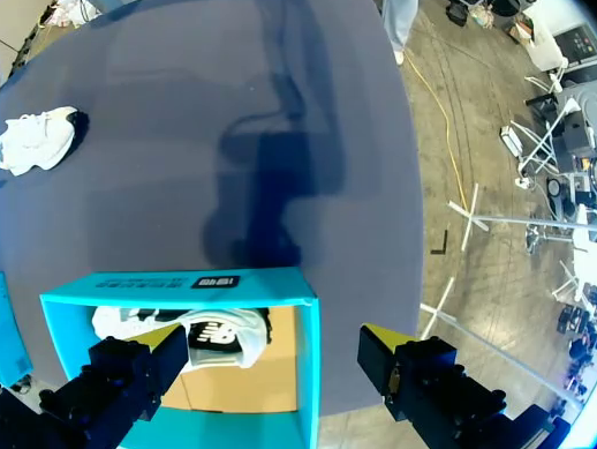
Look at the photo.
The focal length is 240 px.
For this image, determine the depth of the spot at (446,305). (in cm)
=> 134.1
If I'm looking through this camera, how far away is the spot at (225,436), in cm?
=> 28.8
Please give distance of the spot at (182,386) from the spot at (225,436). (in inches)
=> 4.9
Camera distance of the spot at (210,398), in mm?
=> 346
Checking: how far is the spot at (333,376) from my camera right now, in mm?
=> 385
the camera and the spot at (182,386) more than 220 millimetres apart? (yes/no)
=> Yes
